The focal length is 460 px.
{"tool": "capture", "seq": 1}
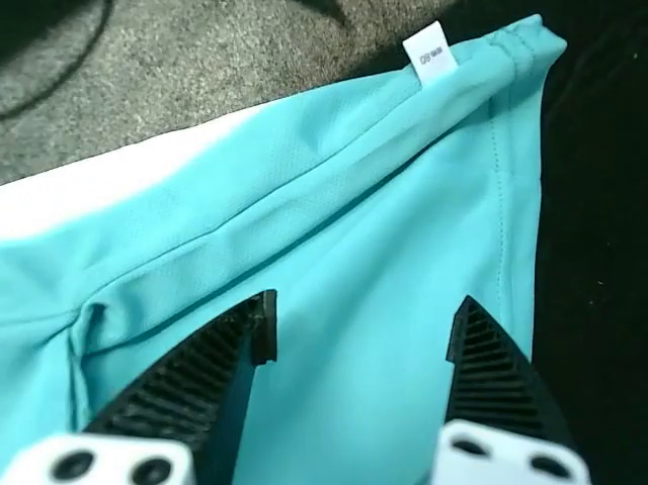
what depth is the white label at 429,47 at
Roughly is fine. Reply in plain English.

156 mm.

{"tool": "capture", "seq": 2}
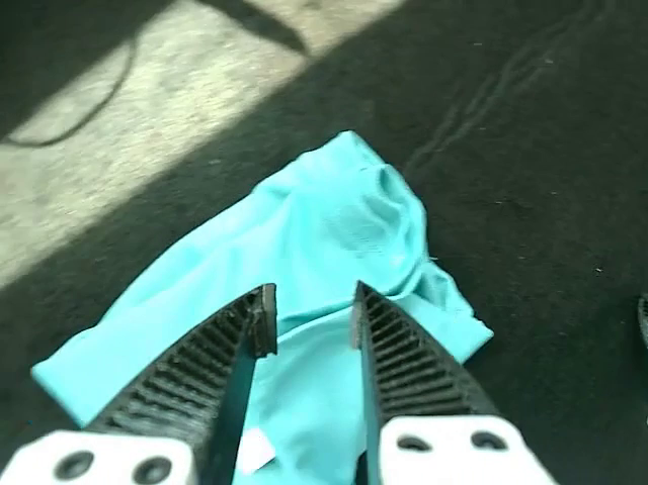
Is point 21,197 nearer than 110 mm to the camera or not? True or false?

false

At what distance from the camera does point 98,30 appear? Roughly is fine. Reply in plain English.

The depth is 213 mm.

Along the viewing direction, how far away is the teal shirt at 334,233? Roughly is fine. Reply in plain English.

It's roughly 208 mm from the lens.

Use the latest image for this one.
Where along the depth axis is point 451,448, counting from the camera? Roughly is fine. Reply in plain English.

Roughly 75 mm.

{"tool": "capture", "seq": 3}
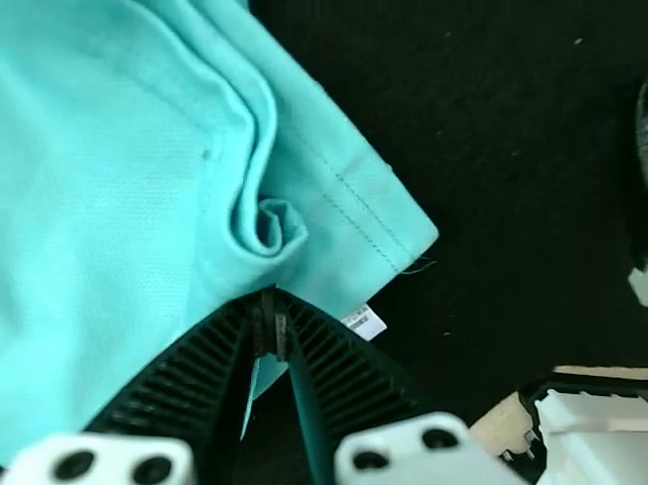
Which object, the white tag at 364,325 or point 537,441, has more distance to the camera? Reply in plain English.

That's point 537,441.

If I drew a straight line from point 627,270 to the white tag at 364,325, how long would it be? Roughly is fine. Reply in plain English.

98 mm or so.

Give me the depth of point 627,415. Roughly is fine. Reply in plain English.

177 mm from the camera.

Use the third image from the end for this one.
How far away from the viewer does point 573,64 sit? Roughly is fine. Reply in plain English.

Maybe 165 mm.

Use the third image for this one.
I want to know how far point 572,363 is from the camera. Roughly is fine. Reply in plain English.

Somewhere near 183 mm.

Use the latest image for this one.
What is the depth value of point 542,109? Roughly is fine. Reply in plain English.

Roughly 147 mm.

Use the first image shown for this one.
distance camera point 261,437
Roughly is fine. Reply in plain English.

Maybe 148 mm.

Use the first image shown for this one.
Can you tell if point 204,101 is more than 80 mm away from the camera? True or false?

true

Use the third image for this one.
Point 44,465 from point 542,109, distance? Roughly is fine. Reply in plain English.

Close to 156 mm.

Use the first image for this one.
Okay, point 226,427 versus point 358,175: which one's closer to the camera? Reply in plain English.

That's point 226,427.

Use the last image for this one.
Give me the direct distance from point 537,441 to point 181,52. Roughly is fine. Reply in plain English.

It's about 209 mm.

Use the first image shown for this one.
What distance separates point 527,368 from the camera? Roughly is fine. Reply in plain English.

Depth: 95 mm.

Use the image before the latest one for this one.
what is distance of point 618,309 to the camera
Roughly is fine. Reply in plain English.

Approximately 227 mm.

